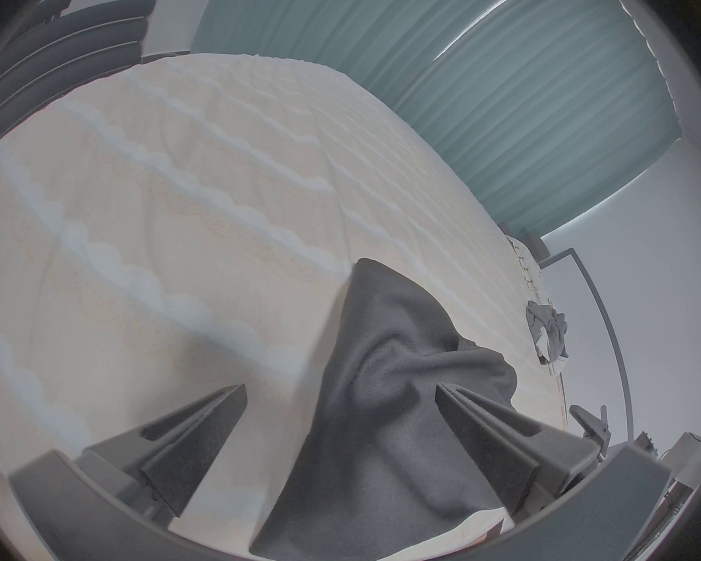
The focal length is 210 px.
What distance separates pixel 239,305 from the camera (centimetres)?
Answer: Looks like 10 centimetres.
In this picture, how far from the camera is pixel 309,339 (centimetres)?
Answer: The depth is 12 centimetres.
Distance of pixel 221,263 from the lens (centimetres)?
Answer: Somewhere near 10 centimetres.
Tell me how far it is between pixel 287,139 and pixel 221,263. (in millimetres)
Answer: Approximately 169 millimetres.
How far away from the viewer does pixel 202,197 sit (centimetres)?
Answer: Somewhere near 11 centimetres.
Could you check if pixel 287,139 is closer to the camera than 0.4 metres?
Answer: Yes
